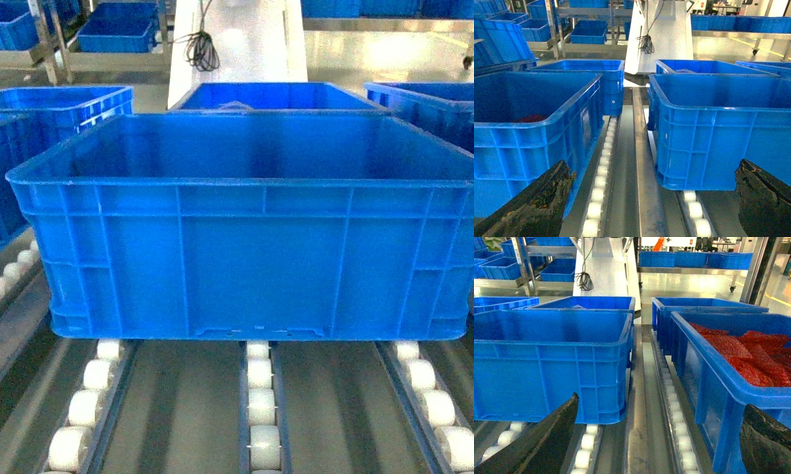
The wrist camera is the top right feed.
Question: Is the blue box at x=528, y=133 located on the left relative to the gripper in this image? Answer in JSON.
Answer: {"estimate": true}

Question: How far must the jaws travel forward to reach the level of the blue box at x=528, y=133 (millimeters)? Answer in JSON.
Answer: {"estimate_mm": 118}

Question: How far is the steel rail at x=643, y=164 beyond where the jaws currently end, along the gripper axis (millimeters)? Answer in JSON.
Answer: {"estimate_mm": 228}

